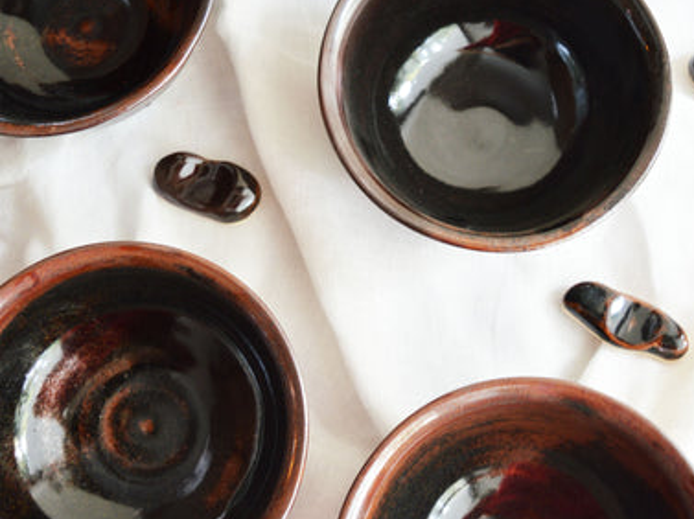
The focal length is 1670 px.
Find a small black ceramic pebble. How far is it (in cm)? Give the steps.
Location: (624, 321)
Edges: (566, 293), (687, 348)
Apparent span = √((687 − 566)² + (348 − 293)²) = 133 px
Real span ≈ 4.6 cm
Depth = focal length × real span / apparent span = 1670 × 4.6 / 133 = 57.8 cm
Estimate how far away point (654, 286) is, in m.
0.581
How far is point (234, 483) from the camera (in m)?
0.568
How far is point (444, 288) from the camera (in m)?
0.577
